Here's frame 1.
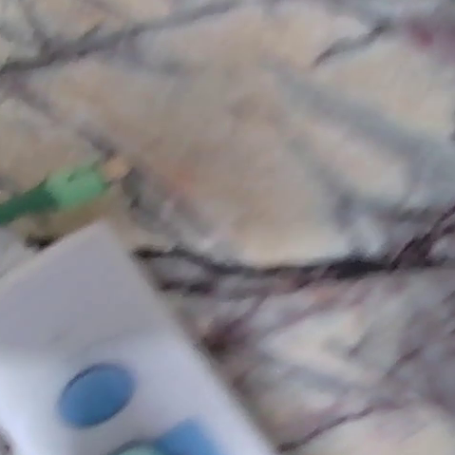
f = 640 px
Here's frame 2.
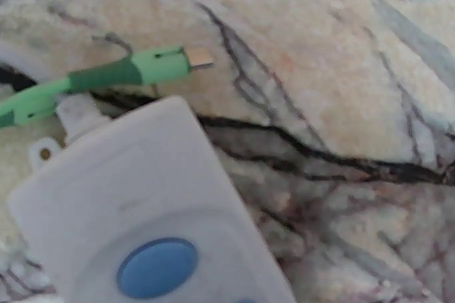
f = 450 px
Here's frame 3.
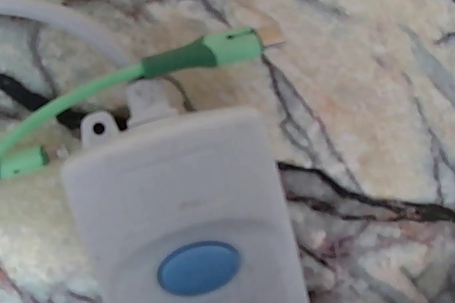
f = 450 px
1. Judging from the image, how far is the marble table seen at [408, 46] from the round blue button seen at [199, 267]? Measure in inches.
4.1 inches
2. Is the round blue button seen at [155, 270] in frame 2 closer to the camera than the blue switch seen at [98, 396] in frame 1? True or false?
true
